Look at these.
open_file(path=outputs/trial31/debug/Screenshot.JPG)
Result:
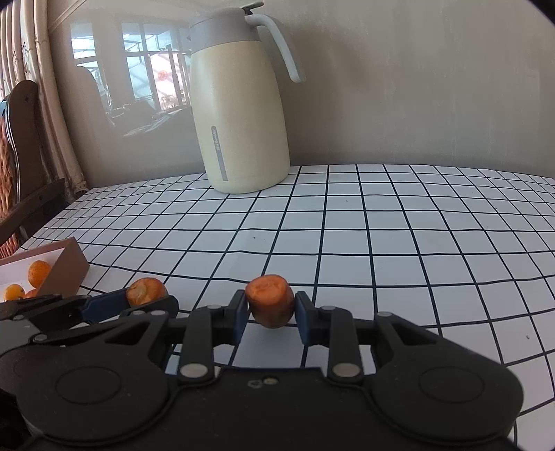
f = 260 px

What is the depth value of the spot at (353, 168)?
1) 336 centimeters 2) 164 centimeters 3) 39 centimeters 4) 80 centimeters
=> 3
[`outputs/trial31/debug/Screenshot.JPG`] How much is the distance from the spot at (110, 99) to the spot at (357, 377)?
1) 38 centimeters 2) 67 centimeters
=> 2
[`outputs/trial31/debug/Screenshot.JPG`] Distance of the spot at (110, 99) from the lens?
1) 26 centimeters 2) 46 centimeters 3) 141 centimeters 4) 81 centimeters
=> 2
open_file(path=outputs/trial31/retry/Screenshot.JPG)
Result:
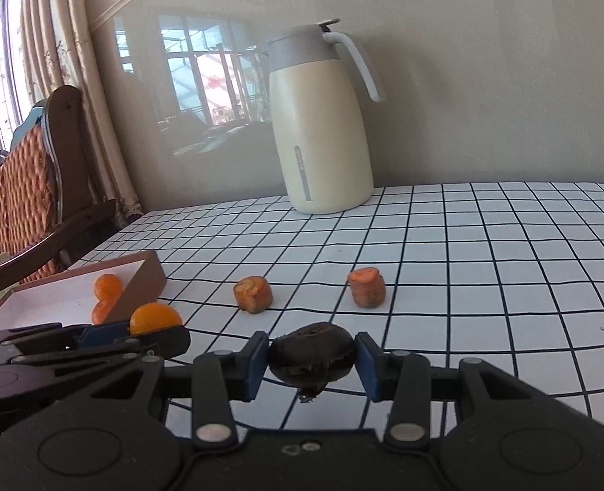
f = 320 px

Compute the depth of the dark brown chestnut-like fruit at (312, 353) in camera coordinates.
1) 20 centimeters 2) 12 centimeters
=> 2
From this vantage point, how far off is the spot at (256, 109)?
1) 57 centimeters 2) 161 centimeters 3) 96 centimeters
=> 1
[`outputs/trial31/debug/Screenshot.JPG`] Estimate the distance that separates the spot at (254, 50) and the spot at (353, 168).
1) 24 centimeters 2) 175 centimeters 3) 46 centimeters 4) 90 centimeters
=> 1
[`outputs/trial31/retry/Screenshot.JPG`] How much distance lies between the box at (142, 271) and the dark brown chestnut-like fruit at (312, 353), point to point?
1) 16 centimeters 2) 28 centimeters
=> 2
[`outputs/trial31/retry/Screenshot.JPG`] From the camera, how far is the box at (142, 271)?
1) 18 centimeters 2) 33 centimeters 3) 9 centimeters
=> 2
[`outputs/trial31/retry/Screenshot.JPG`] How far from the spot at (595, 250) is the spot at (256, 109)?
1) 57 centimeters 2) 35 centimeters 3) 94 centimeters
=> 1
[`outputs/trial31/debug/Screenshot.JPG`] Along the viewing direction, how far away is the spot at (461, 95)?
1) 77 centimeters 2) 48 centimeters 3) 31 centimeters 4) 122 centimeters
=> 3
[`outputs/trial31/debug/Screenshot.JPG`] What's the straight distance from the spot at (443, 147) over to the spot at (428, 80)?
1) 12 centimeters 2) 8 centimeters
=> 1
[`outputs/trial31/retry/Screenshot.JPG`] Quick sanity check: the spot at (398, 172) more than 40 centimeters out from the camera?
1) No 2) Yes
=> 2
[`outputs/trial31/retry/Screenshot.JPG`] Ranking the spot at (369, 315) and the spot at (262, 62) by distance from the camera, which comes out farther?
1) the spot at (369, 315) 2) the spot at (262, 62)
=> 2
